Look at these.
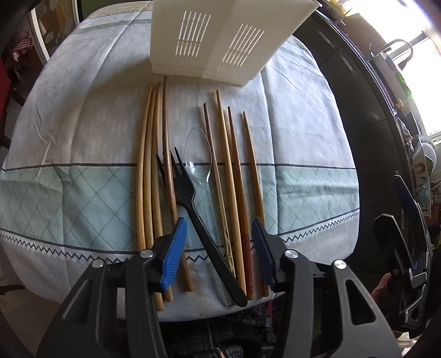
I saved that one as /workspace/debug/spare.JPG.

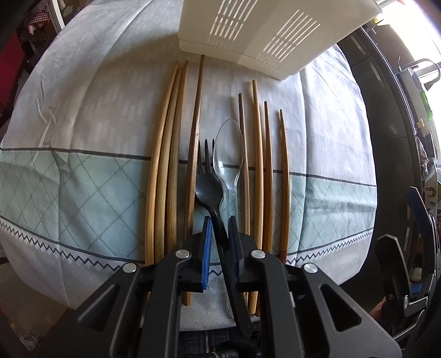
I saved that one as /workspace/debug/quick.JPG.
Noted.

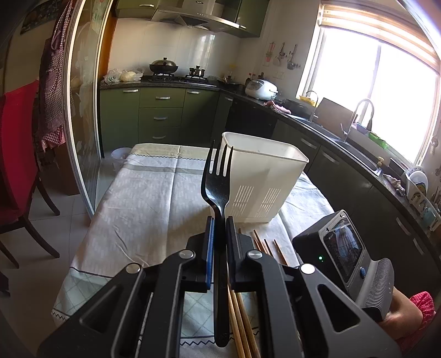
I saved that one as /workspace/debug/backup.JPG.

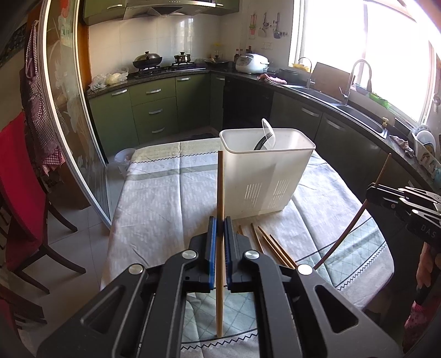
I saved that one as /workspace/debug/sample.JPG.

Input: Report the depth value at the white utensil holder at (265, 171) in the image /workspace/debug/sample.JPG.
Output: 23.7 centimeters
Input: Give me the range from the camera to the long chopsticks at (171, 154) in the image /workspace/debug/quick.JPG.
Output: 12.7 centimeters
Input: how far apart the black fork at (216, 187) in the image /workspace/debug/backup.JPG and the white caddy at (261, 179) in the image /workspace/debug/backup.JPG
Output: 14.1 centimeters
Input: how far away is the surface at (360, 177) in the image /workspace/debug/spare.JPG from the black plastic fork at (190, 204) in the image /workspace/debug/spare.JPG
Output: 88.9 centimeters
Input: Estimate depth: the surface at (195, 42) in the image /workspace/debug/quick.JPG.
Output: 12.3 centimeters
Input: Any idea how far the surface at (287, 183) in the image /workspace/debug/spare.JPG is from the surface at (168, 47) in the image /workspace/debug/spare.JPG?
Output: 21.0 centimeters
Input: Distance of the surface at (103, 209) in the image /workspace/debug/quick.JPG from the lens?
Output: 10.9 centimeters
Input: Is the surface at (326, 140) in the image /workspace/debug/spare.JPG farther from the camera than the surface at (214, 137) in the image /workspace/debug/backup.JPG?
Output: no
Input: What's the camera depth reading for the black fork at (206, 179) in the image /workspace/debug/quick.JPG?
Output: 13.2 centimeters
